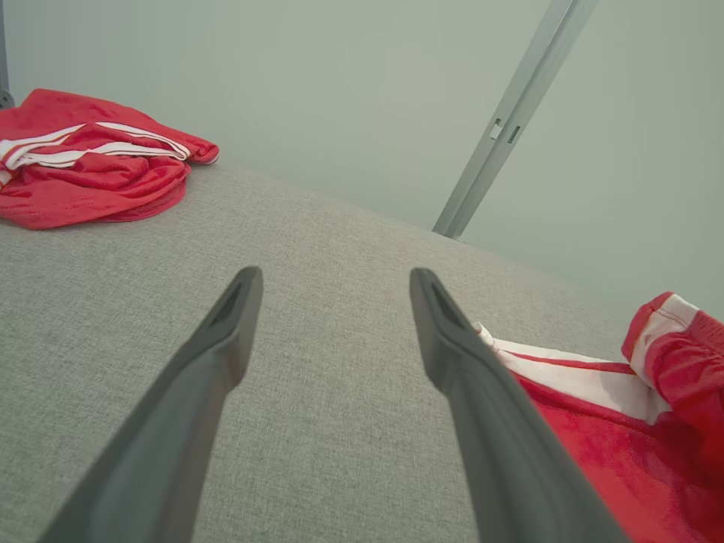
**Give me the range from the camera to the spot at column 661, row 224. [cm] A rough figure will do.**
About 84 centimetres.

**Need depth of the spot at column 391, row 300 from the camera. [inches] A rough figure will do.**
About 13 inches.

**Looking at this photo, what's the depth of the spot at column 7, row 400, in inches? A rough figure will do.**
About 6 inches.

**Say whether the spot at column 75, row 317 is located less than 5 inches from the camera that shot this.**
No.

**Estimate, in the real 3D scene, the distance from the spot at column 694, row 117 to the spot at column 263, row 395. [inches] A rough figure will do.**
About 37 inches.

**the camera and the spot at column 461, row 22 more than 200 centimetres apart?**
No.

